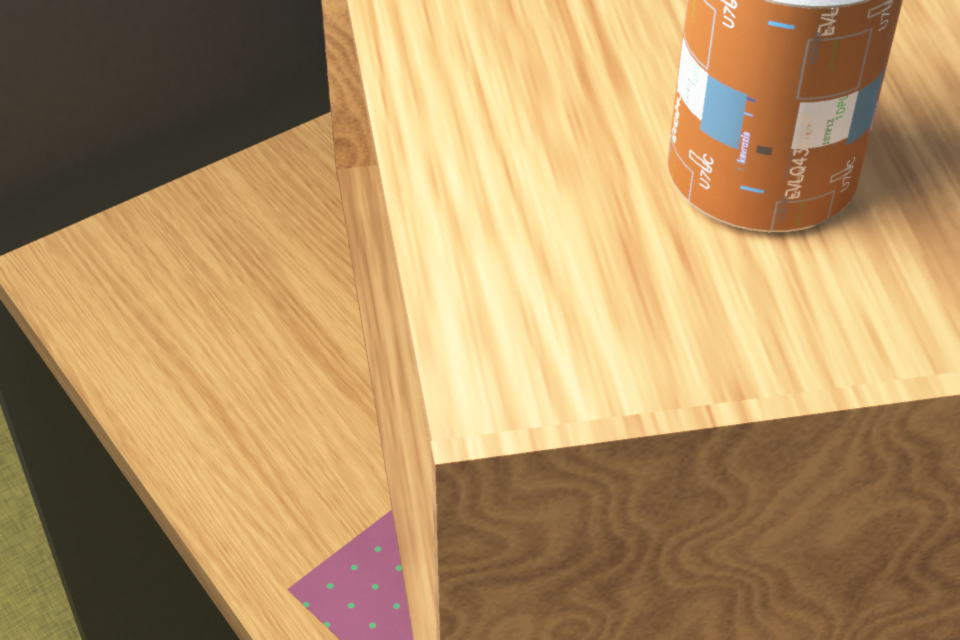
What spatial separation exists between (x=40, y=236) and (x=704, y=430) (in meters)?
0.65

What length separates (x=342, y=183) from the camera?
3.347 feet

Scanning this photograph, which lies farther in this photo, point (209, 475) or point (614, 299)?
point (209, 475)

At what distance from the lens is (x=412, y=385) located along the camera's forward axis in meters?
0.90

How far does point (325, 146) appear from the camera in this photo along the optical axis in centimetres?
106.0

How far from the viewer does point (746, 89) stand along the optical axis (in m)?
0.54

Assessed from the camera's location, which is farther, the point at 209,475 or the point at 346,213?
the point at 346,213

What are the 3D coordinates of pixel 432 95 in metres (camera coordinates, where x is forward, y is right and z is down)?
(0.641, -0.020, -0.093)

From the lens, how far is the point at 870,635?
64.4 centimetres

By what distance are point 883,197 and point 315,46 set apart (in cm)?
58.0

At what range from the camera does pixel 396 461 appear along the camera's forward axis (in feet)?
2.83

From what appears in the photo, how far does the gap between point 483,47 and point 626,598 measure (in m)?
0.24

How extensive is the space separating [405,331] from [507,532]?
1.297ft

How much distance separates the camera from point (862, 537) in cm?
58.7

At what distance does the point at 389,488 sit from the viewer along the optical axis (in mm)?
851

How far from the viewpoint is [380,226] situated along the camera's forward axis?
0.99 metres

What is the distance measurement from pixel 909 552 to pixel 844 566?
0.03 m

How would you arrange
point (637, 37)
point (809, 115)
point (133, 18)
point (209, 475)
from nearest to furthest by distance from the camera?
1. point (809, 115)
2. point (637, 37)
3. point (209, 475)
4. point (133, 18)

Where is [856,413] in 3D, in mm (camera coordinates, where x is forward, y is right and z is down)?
(529, 128, 32)

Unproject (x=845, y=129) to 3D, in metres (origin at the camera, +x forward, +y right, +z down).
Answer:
(0.551, 0.130, -0.068)

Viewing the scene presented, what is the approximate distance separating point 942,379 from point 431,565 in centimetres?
35.4

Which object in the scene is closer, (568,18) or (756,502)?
(756,502)

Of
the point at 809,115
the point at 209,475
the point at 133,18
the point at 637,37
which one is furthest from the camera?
the point at 133,18
